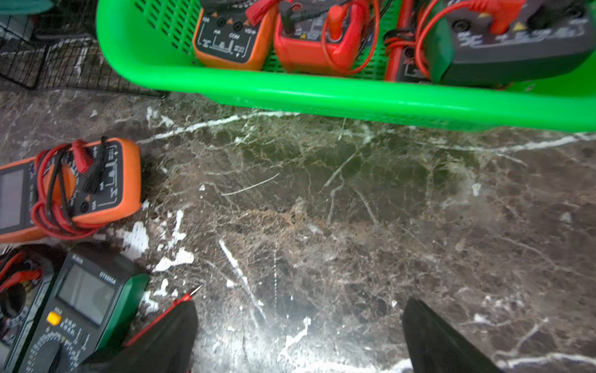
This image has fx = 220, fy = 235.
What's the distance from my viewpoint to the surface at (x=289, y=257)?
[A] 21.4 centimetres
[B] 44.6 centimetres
[A] 21.4 centimetres
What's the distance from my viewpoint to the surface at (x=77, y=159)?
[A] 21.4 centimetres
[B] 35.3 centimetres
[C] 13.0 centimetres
[A] 21.4 centimetres
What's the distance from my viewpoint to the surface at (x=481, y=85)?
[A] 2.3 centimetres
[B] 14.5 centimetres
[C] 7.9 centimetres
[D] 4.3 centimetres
[B] 14.5 centimetres
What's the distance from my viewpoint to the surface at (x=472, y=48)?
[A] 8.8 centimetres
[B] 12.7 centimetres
[B] 12.7 centimetres
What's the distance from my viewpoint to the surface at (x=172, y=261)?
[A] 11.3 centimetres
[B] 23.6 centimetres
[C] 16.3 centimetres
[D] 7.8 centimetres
[B] 23.6 centimetres
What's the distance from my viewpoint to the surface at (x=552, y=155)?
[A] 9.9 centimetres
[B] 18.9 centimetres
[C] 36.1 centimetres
[B] 18.9 centimetres
